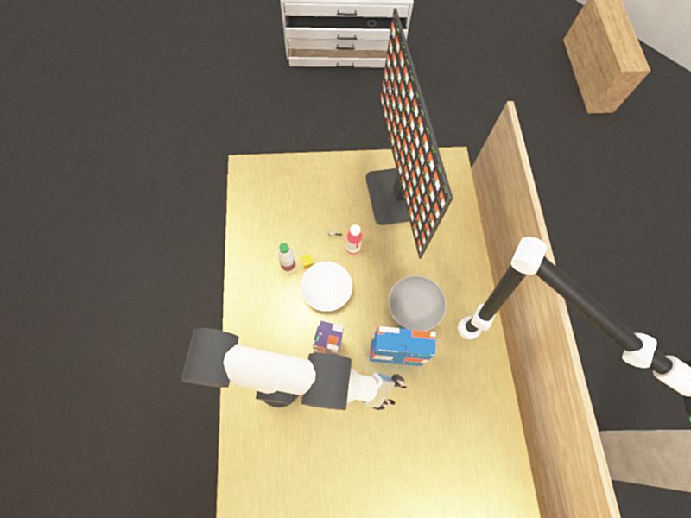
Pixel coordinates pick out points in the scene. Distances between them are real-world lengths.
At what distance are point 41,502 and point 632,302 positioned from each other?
3031mm

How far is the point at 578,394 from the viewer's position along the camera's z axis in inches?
45.34

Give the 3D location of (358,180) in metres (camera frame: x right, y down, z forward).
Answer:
(0.049, -0.285, 1.617)

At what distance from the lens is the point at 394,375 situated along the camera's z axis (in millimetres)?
1100

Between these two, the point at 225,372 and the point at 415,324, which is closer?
the point at 225,372

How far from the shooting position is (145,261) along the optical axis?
237.7 centimetres

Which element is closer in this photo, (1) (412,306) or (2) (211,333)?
(2) (211,333)

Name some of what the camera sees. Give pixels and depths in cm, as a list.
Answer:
- bottle [353,240]: 140.9 cm
- box [402,346]: 119.2 cm
- bowl [326,286]: 146.0 cm
- monitor [408,151]: 129.7 cm

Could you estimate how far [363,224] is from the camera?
155.3 centimetres

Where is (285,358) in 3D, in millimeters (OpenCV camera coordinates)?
(-128, 212, 944)

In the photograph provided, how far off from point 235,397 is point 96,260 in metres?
1.502

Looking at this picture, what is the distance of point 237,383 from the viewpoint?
3.370 ft

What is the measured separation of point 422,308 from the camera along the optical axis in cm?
144.4

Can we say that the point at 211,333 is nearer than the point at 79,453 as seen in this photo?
Yes

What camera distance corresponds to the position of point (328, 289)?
4.778ft

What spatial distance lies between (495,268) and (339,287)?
2.007 ft

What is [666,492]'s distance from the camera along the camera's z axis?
6.736ft

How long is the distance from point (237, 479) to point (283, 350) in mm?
379
